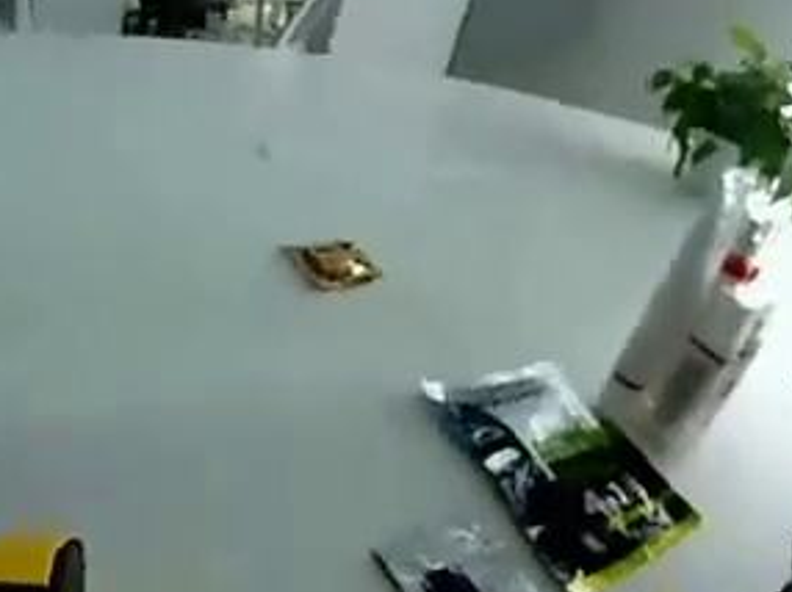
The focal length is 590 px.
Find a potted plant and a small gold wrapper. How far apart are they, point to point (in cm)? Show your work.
Potted plant: pixel (743, 109), depth ≈ 96.1 cm
Small gold wrapper: pixel (330, 266), depth ≈ 44.8 cm
Difference in the image plane ≈ 72.6 cm
Depth difference = 96.1 - 44.8 = 51.3 cm
Total distance = sqrt(difference in the image plane^2 + depth difference^2) = sqrt(72.6^2 + 51.3^2) = 88.9 cm
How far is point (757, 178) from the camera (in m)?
1.060
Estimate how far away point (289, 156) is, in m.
0.623
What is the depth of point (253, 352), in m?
0.342
